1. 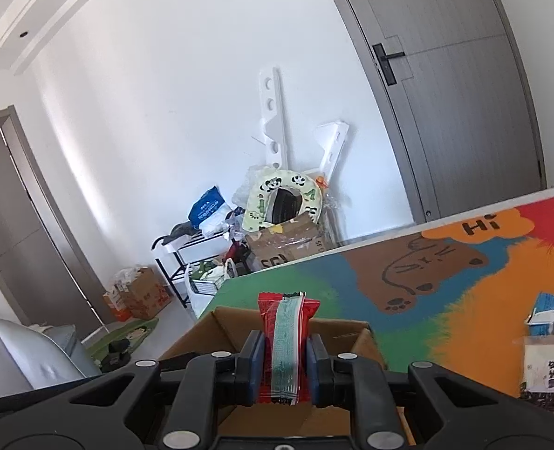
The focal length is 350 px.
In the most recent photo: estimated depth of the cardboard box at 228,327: 29 cm
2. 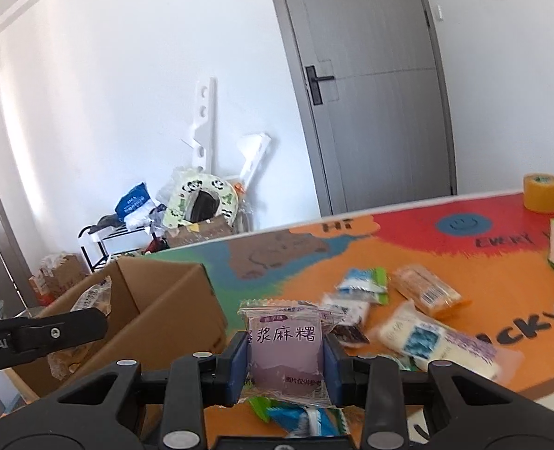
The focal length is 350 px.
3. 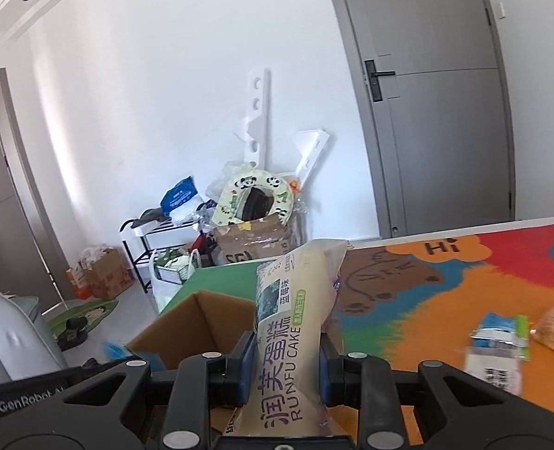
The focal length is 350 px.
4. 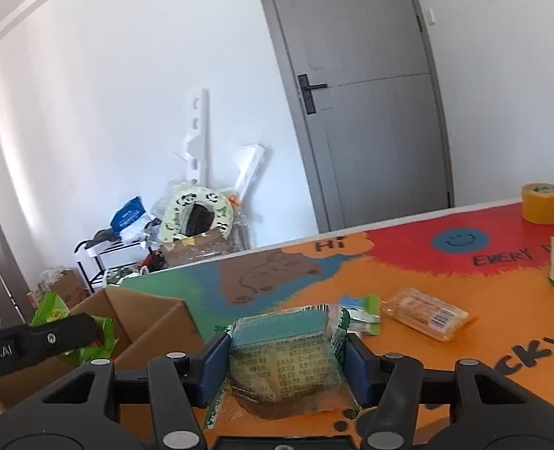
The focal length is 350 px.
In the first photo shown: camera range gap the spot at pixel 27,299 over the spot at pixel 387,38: 54 cm
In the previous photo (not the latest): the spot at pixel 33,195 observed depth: 219 cm
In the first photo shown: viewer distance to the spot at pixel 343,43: 160 cm
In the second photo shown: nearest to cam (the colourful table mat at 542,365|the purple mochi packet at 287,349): the purple mochi packet
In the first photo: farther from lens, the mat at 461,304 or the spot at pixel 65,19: the spot at pixel 65,19
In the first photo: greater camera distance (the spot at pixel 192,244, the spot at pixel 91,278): the spot at pixel 91,278
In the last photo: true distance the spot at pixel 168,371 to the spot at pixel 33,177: 273 cm
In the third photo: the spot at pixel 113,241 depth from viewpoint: 243 cm
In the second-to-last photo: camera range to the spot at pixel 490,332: 27 cm
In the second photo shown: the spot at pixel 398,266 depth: 43 cm
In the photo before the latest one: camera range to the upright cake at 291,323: 12 cm
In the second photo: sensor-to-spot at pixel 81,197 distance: 220 cm
